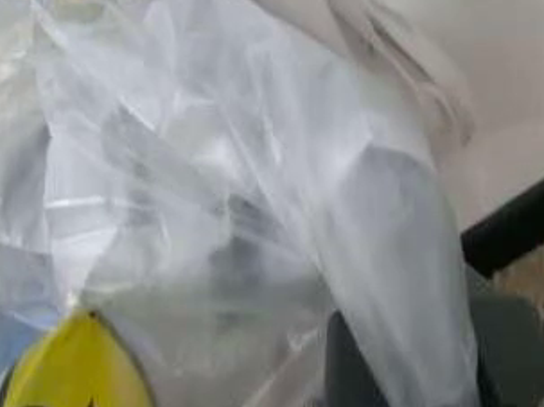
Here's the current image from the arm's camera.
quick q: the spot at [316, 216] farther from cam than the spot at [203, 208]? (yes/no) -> No.
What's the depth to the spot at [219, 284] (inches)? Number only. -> 5.3
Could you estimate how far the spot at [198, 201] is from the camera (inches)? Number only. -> 5.1
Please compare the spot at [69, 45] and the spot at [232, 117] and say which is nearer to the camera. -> spot at [232, 117]
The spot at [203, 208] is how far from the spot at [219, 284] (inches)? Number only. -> 0.6
